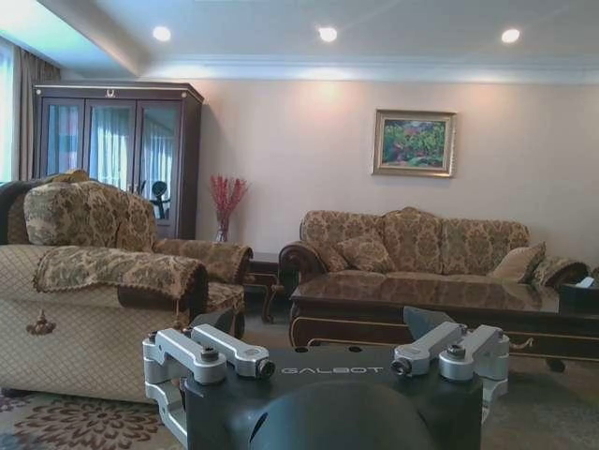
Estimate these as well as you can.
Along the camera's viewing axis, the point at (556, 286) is two hundred fifty-two centimetres out.
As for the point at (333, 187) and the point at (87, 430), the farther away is the point at (333, 187).
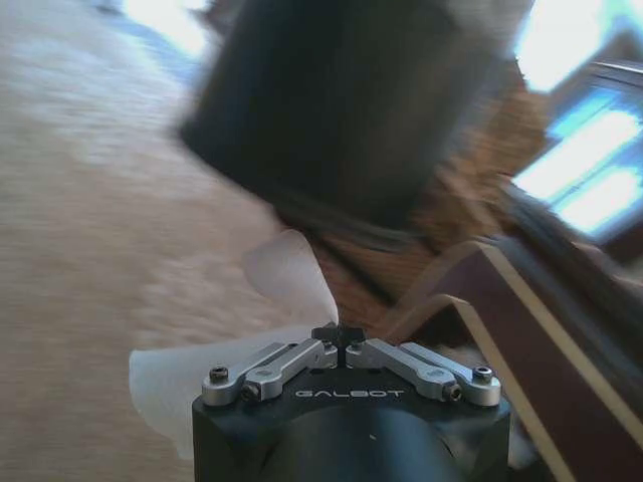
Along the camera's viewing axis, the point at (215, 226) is eighty-four centimetres out.
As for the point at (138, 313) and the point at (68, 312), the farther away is the point at (138, 313).
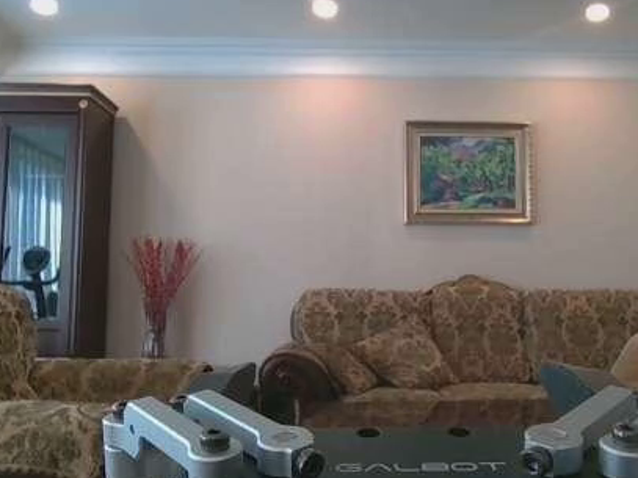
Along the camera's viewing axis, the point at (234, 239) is three hundred fifty-eight centimetres out.
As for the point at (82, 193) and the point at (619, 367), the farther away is the point at (82, 193).
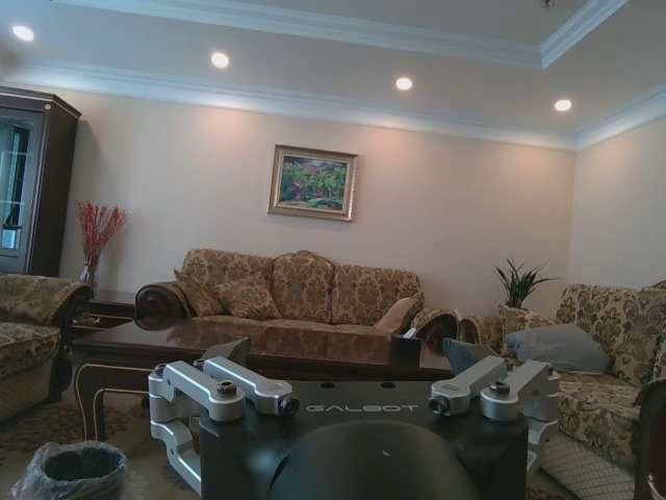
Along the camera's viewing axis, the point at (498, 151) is three hundred seventy-seven centimetres out.
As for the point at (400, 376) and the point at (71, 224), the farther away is the point at (71, 224).
